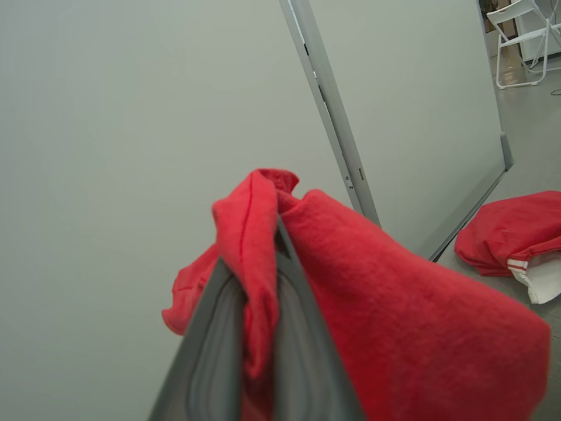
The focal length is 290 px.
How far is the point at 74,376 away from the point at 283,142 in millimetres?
569

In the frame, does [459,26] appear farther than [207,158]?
Yes

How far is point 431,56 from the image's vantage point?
970 millimetres

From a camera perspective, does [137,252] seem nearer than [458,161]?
Yes

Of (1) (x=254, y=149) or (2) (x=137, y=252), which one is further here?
(1) (x=254, y=149)

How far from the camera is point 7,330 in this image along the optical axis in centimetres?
34.6

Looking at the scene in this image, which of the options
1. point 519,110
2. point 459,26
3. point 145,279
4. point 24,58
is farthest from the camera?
point 519,110

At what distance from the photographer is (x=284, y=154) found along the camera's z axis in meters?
0.64

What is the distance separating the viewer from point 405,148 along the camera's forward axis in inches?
35.66

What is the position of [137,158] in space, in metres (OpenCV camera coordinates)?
(-0.232, -0.084, 0.436)

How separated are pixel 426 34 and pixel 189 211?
38.24 inches

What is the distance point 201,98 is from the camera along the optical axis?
49.9 cm

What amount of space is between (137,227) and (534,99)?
3150 millimetres

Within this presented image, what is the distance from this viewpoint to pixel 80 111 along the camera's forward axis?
1.236ft

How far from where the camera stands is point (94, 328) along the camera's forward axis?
0.42m

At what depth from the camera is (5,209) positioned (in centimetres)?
33.3

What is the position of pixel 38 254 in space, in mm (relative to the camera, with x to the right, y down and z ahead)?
(-341, 64, 363)

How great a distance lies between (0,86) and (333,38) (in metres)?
0.69

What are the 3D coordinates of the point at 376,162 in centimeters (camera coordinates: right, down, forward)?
(26.9, -13.7, 82.8)

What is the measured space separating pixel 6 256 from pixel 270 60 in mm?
578

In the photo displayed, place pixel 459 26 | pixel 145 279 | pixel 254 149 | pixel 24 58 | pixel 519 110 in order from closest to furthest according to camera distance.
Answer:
pixel 24 58 < pixel 145 279 < pixel 254 149 < pixel 459 26 < pixel 519 110

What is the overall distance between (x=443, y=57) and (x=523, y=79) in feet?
9.03

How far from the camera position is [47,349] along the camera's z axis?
0.38 meters
